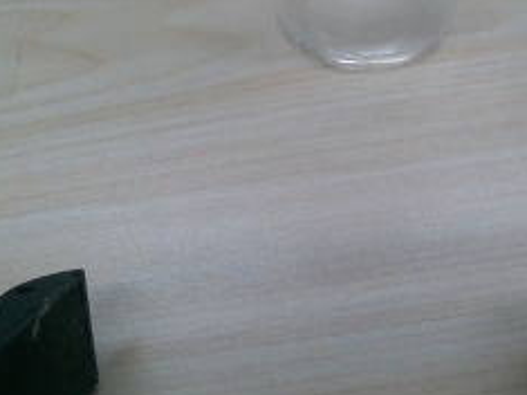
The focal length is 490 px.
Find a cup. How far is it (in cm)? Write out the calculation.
Position in the image: (362, 32)
Edges: (285, 32), (442, 32)
Apparent span = 442 - 285 = 157 px
Real span ≈ 4.5 cm
Distance from the camera = focal length · real span / apparent span = 490 · 4.5 / 157 = 14.0 cm
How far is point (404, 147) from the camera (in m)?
0.122
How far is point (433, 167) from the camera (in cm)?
11.9
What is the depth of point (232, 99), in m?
0.129
